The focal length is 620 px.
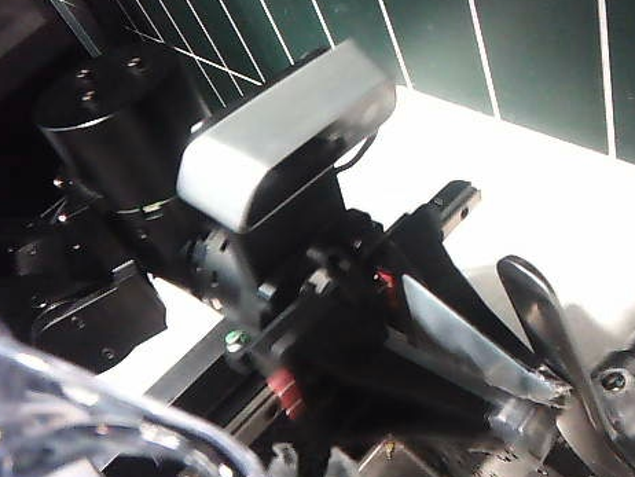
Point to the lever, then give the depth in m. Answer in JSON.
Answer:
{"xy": [546, 323], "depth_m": 0.171}

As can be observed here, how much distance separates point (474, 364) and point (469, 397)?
11mm

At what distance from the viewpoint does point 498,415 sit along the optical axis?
0.198 m

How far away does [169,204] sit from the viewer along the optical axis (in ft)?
0.827

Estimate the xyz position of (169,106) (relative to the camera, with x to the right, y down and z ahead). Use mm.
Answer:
(-54, -49, 236)

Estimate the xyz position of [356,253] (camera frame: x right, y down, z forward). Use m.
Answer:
(0.014, 0.005, 0.226)

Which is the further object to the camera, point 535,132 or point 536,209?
point 536,209

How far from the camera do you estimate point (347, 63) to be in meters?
0.184

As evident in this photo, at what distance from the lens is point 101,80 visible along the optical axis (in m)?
0.247

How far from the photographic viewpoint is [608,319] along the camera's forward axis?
321 millimetres

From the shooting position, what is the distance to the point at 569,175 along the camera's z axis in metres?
0.340

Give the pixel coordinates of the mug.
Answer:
[72, 454]

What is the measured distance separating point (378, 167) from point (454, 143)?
7.5cm

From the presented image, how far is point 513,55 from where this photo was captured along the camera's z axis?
0.324m

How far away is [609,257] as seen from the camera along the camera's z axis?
34.2 cm

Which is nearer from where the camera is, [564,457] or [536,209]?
[564,457]

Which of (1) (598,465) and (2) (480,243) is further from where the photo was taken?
(2) (480,243)

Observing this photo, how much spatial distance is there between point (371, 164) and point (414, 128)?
5.2 cm

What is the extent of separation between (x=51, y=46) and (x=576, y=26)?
0.753 m
